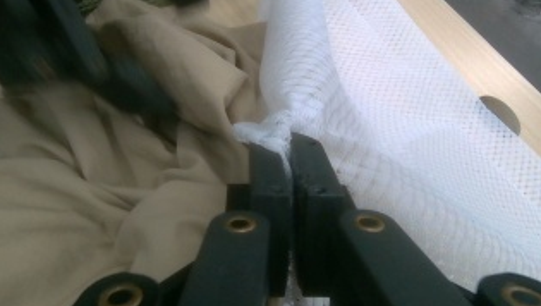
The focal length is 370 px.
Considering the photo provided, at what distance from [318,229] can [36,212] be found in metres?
0.166

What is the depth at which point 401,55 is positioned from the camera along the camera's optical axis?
341 mm

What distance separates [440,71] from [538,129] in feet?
0.432

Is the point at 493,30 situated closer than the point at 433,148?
No

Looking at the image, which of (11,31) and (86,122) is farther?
(86,122)

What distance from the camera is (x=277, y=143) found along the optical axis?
0.328 ft

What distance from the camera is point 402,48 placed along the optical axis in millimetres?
343

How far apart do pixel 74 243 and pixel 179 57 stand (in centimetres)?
10.7

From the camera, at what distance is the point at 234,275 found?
5.6cm

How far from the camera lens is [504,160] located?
1.008ft

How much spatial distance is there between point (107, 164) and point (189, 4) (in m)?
0.106

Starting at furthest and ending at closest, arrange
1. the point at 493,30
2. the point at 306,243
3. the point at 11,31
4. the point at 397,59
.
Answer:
the point at 493,30 > the point at 397,59 > the point at 11,31 > the point at 306,243

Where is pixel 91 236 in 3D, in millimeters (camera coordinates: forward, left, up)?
(189, 92, -43)

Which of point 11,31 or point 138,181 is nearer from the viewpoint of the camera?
point 11,31

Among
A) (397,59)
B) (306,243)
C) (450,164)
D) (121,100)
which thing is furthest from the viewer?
(397,59)

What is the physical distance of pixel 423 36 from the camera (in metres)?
0.360

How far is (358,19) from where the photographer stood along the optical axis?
0.356 meters

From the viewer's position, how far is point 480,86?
0.386 m

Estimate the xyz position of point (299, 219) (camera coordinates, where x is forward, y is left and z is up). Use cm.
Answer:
(8.1, -0.6, -1.4)

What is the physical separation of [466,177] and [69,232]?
0.268 metres

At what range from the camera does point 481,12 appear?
6.002 feet

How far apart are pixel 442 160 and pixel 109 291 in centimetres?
27.8

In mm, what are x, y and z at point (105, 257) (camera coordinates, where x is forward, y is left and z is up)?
(186, 84, -53)
